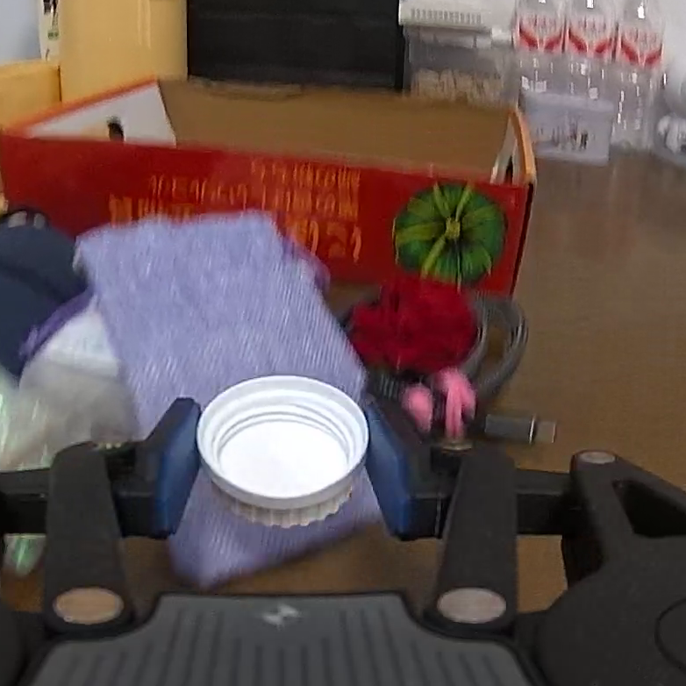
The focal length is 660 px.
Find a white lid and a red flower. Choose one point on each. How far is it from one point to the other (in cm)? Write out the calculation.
White lid: at (279, 440), depth ≈ 12.5 cm
Red flower: at (420, 325), depth ≈ 26.3 cm
Difference across the image ≈ 5.8 cm
Depth difference = 26.3 − 12.5 = 13.8 cm
Straight-line distance = √(difference across the image² + depth difference²) = √(5.8² + 13.8²) = 15.0 cm
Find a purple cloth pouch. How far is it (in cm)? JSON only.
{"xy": [205, 306], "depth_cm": 23.7}
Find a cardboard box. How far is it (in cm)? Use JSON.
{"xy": [386, 183], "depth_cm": 33.0}
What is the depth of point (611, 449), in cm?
23.0
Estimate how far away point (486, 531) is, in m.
0.07
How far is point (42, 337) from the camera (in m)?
0.23
